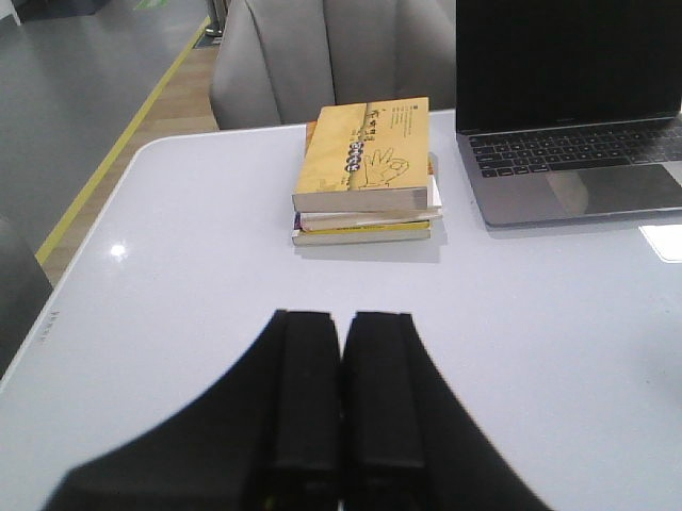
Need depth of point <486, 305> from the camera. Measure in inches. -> roughly 19.4 in
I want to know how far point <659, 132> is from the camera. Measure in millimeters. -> roughly 677 mm
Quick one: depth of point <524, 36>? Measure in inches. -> roughly 26.3 in
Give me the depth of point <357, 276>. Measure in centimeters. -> roughly 54.2 cm
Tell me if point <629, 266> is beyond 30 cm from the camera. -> yep
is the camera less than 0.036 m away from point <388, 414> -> nope
